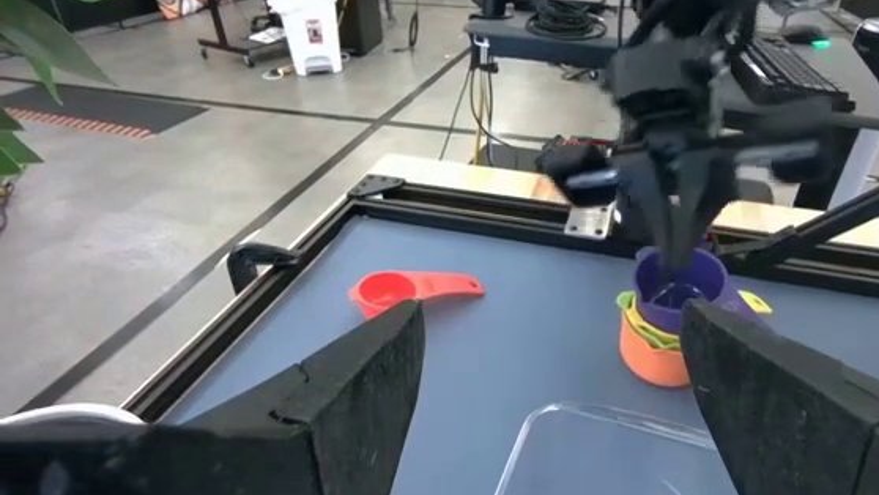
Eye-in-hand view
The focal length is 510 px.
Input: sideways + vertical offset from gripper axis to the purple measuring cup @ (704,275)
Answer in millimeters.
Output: The in-plane displacement from the gripper axis to the purple measuring cup @ (704,275) amounts to 153mm right and 124mm down.
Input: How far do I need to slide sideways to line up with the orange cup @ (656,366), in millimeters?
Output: Roughly 113mm right for the orange cup @ (656,366).
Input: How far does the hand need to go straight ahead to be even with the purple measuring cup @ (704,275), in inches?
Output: About 11.5in along the axis.
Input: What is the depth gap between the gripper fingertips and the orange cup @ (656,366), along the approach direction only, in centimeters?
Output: About 26.8cm along the axis.
